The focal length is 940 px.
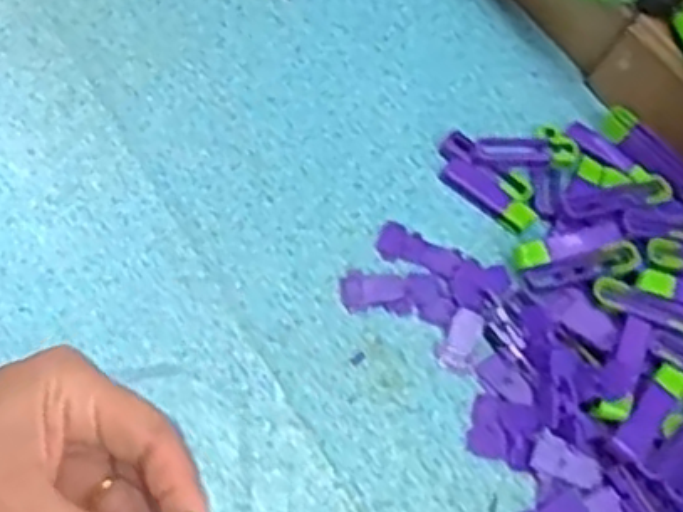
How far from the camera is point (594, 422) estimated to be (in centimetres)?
42.3

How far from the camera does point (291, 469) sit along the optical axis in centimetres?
41.2

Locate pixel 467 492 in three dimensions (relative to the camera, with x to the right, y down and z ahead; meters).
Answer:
(0.046, 0.095, 0.420)

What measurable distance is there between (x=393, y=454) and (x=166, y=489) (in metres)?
0.140

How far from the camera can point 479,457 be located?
16.79 inches

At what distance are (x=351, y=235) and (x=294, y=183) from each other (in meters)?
0.036

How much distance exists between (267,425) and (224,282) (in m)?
0.066

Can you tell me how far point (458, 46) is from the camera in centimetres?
49.4

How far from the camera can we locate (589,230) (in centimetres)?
44.9

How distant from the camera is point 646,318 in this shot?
43.7 centimetres

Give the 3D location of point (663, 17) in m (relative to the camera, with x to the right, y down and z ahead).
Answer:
(0.134, -0.105, 0.441)

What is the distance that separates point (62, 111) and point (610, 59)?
10.25 inches

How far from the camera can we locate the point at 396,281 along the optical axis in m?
0.445

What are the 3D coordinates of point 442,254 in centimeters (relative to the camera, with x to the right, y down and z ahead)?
(4.2, -0.2, 44.9)

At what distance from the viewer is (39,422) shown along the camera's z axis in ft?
0.969

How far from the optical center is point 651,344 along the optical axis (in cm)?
43.3

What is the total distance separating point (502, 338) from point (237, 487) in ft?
0.425
